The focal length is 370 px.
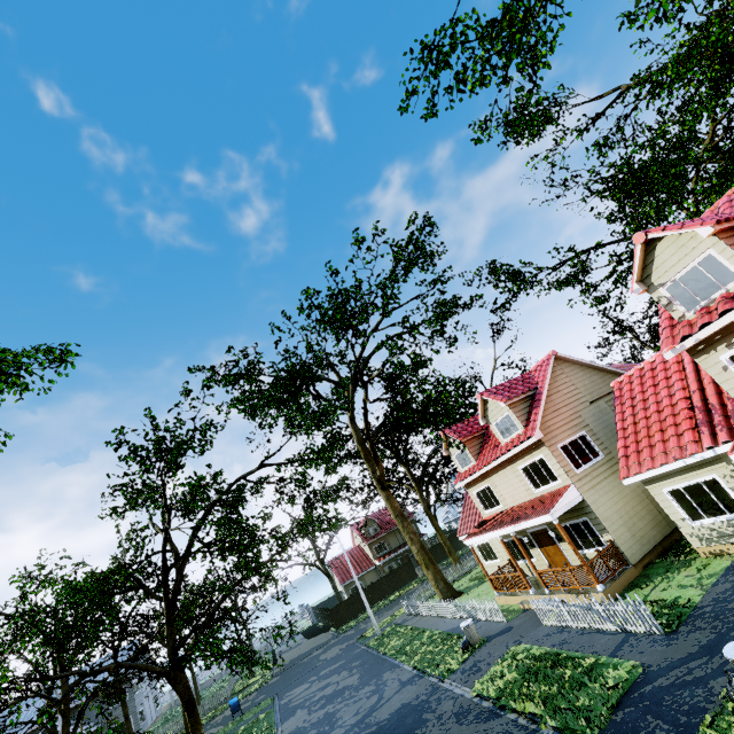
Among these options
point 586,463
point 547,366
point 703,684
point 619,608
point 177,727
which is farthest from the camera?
point 177,727

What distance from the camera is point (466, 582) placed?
94.4 ft

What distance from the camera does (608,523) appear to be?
1520cm

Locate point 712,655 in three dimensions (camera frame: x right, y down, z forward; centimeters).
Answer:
(821, 685, 872)

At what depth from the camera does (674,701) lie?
811 centimetres

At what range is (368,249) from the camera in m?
21.5

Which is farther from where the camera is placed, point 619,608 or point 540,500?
point 540,500

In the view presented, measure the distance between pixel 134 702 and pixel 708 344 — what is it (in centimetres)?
6111

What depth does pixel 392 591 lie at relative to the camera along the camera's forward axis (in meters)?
44.7

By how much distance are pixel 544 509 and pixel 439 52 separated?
56.9ft

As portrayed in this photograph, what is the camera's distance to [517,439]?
17562 mm

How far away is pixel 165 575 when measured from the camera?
44.4ft

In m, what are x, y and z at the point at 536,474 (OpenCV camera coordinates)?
(8.14, 5.16, 17.66)

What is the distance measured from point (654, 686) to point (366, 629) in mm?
30325

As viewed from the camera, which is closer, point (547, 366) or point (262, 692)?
point (547, 366)

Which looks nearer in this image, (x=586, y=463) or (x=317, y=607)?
(x=586, y=463)

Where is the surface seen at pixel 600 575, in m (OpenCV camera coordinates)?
(9.02, 8.04, 14.18)

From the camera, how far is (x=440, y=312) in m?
44.2

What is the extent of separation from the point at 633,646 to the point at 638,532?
19.7 feet

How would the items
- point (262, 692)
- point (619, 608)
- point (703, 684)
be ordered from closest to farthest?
1. point (703, 684)
2. point (619, 608)
3. point (262, 692)

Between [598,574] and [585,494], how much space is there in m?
2.97

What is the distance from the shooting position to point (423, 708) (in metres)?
14.0

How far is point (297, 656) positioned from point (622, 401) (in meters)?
41.5
